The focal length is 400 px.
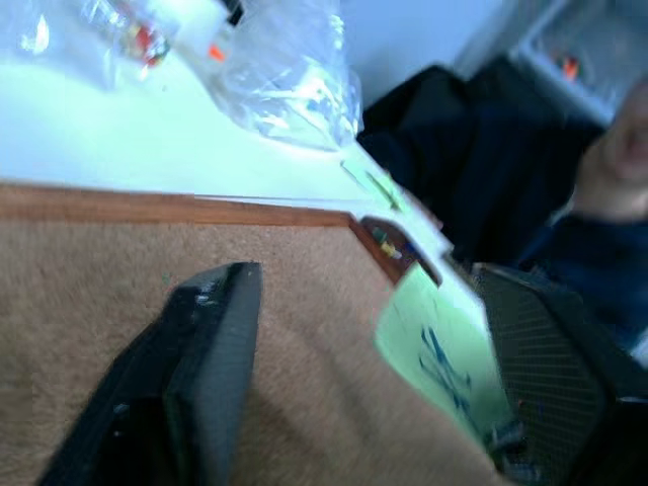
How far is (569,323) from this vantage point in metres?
0.068

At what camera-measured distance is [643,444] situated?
0.191ft

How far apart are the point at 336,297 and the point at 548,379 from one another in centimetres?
19.6

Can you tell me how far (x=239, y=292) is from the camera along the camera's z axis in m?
0.080

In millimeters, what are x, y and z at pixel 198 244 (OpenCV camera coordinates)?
(-65, 0, 209)

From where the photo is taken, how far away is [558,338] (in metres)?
0.068

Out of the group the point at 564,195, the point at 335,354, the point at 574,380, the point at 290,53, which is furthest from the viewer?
the point at 564,195

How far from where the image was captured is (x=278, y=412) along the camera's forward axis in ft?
0.545

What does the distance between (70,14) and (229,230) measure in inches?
7.72

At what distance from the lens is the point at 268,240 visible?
25.8 cm

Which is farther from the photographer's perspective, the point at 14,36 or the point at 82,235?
the point at 14,36

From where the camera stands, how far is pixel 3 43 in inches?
8.60

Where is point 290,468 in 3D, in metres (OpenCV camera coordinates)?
(-0.013, 0.085, 0.151)

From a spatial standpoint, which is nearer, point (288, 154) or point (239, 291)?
point (239, 291)

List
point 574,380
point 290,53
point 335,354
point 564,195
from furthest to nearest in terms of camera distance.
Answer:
1. point 564,195
2. point 290,53
3. point 335,354
4. point 574,380

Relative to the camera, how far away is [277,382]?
0.583 ft

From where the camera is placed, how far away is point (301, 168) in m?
0.421

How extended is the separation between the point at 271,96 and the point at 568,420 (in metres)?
0.376

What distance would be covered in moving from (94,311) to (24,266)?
0.028 metres

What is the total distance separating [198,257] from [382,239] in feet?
0.716

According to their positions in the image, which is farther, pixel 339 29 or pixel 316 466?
pixel 339 29

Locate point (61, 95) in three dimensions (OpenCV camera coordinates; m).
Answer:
(-0.157, -0.090, 0.236)

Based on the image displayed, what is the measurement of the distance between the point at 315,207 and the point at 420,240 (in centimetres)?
21.3
